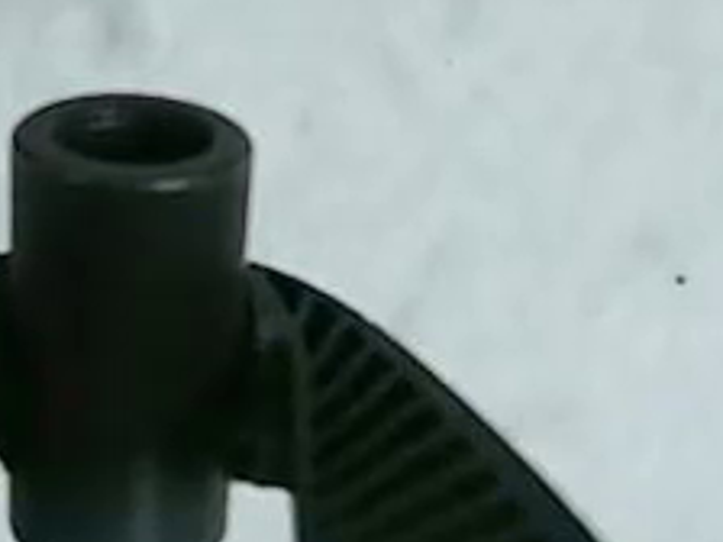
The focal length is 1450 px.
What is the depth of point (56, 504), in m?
0.121
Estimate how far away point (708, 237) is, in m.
0.177
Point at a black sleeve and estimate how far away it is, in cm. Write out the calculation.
Location: (130, 182)
Opposite edges: (13, 329), (251, 351)
Span in pixels = √((251 - 13)² + (351 - 329)²) = 239 px
True span ≈ 2.0 cm
Distance = focal length · true span / span in pixels = 1450 · 2.0 / 239 = 12.1 cm
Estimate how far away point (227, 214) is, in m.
0.116
